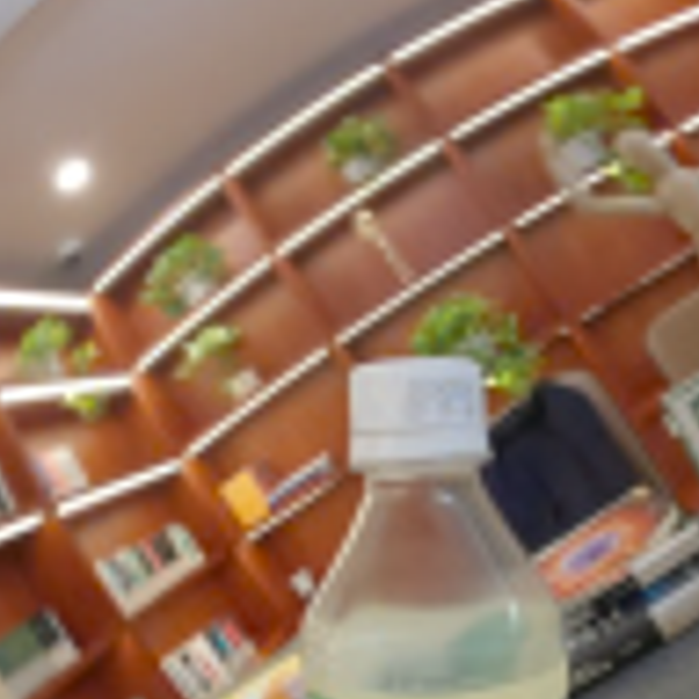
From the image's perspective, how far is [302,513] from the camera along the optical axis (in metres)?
2.643

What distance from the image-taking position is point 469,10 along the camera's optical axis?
2305 millimetres

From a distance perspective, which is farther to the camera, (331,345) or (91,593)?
(331,345)

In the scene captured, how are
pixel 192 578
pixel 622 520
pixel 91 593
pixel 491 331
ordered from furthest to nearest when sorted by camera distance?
pixel 192 578
pixel 491 331
pixel 91 593
pixel 622 520

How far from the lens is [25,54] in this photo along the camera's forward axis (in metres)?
1.558

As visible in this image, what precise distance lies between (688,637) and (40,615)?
1.846 meters

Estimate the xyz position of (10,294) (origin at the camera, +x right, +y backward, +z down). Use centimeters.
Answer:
(-136.5, -229.0, -27.6)

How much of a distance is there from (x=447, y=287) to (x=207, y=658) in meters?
1.686

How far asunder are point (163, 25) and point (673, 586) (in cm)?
208.0

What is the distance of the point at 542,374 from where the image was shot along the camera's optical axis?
91.77 inches

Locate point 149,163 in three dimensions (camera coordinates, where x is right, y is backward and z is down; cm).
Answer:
(-83.2, -245.3, -78.3)

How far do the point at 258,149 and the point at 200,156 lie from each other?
0.288 metres

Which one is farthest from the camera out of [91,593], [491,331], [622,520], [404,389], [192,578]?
[192,578]

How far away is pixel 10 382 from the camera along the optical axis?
2.001 m

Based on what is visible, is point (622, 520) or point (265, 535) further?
point (265, 535)

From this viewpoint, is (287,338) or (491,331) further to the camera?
(287,338)

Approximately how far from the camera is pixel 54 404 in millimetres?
2412

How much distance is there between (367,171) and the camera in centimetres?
244.3

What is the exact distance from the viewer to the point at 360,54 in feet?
8.023

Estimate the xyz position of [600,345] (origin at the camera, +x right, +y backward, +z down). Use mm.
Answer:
(946, -2298, -36)

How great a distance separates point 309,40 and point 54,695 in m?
2.394

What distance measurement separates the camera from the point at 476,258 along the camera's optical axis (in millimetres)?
2411

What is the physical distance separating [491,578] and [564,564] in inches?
17.34
